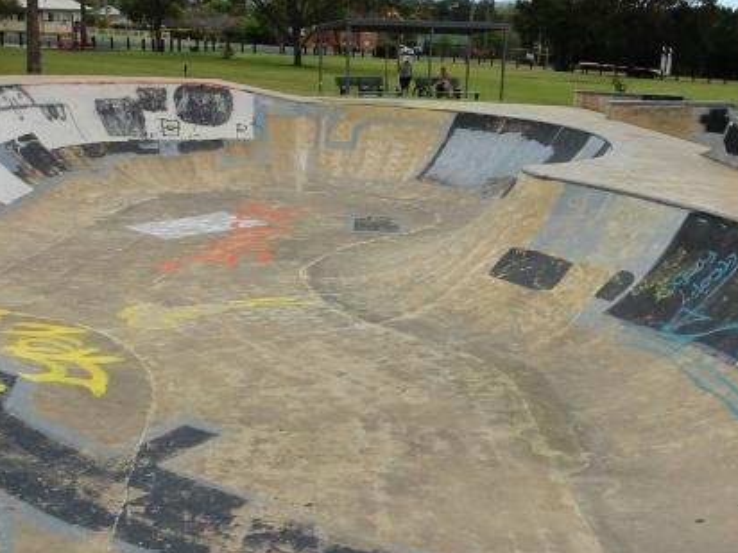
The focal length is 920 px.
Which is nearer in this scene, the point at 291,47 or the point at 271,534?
the point at 271,534

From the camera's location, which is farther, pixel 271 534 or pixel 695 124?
pixel 695 124

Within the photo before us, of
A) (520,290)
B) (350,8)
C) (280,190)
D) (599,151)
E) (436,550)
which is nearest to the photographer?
(436,550)

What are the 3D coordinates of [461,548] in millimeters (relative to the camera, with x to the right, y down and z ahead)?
(660, 1949, 6591)

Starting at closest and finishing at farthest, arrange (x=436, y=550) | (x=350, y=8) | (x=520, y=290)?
1. (x=436, y=550)
2. (x=520, y=290)
3. (x=350, y=8)

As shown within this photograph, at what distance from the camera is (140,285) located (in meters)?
13.5

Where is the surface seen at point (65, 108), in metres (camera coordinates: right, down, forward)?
(-7.33, -4.07, 22.29)

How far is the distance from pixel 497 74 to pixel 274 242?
161 feet

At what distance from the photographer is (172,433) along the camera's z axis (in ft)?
27.7

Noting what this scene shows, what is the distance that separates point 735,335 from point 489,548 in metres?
4.26

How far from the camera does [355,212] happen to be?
1937 cm

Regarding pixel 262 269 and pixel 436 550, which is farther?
pixel 262 269

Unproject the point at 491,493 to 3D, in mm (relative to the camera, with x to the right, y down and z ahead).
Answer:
(995, 1759, 7477)

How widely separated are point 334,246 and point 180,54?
174 feet

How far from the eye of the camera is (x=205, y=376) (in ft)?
32.3

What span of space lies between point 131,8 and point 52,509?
74522 mm

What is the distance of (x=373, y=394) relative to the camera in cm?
945

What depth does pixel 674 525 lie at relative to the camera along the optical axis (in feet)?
22.6

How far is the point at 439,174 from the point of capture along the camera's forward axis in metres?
22.9

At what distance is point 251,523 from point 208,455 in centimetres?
127

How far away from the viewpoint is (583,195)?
13062mm

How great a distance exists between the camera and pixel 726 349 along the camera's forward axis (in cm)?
936

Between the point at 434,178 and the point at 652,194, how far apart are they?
10765 millimetres
